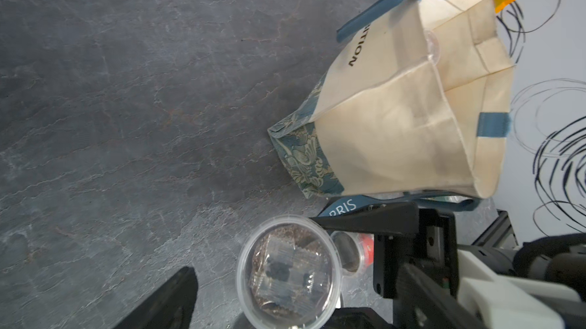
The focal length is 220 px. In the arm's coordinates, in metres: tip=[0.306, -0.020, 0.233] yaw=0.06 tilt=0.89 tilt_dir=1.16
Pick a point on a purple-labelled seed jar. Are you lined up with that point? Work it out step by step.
Purple-labelled seed jar: pixel (288, 278)
Going straight down, the gripper lands at: (255, 260)
Error right in the picture ≈ 0.020 m
Error up in the picture ≈ -0.010 m
Picture right, in the arm's axes = (cos(yaw), sin(yaw)) = (cos(0.06), sin(0.06)) = (0.998, 0.060)
Picture up, in the arm's axes = (-sin(yaw), cos(yaw)) = (-0.060, 0.998)
Move = error right * picture right + error up * picture up = 0.020 * (0.998, 0.060) + (-0.010) * (-0.060, 0.998) = (0.021, -0.009) m
New position = tip + move = (0.306, -0.020) + (0.021, -0.009) = (0.327, -0.029) m
Distance to move = sqrt(0.021^2 + (-0.009)^2) = 0.023 m
Lined up (within 0.02 m)? 0.023 >= 0.02, so no
